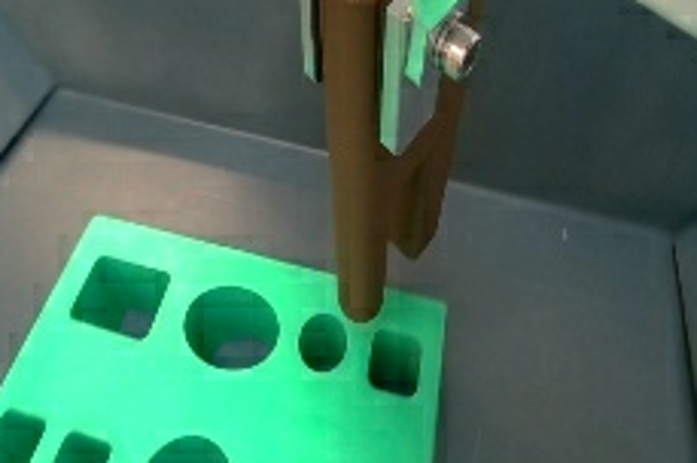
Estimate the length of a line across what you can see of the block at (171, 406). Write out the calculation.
Actual span ≈ 22.8 cm
Opposite edges: (1, 392), (435, 429)
Span in pixels = √((435 − 1)² + (429 − 392)²) = 436 px
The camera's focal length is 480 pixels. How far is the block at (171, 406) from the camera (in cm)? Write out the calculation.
Distance from the camera = focal length × actual span ÷ span in pixels = 480 × 22.8 ÷ 436 = 25.1 cm
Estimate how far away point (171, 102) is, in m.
0.417
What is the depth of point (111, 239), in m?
0.298
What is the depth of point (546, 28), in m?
0.301
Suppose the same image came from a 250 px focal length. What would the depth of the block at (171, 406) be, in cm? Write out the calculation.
Distance from the camera = focal length × actual span ÷ span in pixels = 250 × 22.8 ÷ 436 = 13.1 cm
